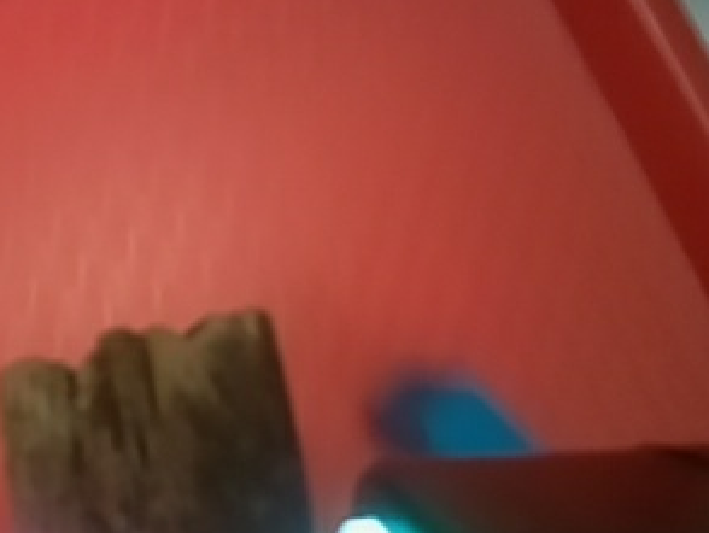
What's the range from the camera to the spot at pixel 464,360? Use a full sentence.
In camera coordinates, the spot at pixel 464,360 has a depth of 0.183 metres.
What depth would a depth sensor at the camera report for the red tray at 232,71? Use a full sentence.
From the look of it, the red tray at 232,71 is 0.175 metres from the camera.
